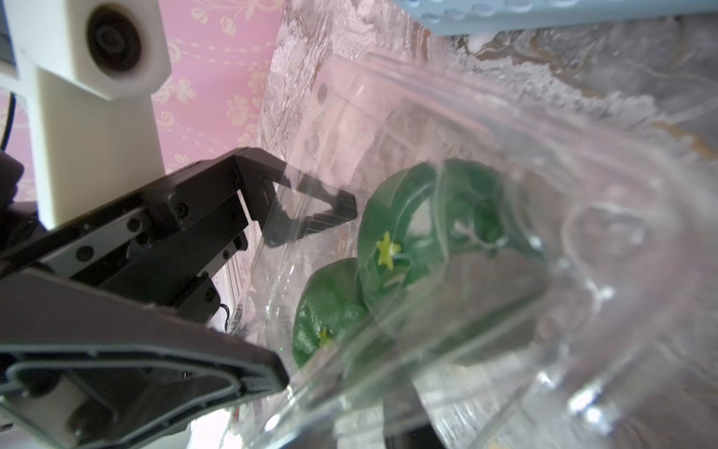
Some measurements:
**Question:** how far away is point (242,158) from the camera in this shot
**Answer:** 171 millimeters

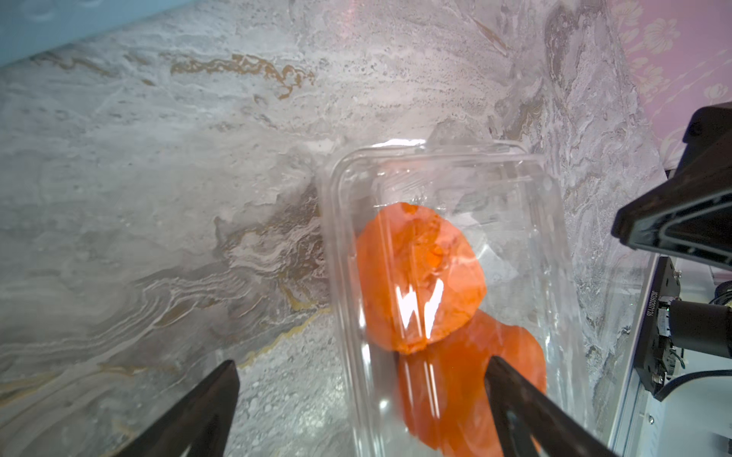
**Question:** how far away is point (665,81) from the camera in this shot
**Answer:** 459 millimeters

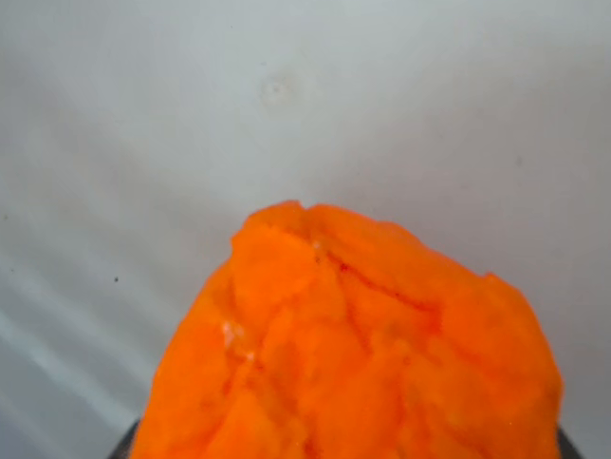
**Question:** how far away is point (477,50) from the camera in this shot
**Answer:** 135 millimeters

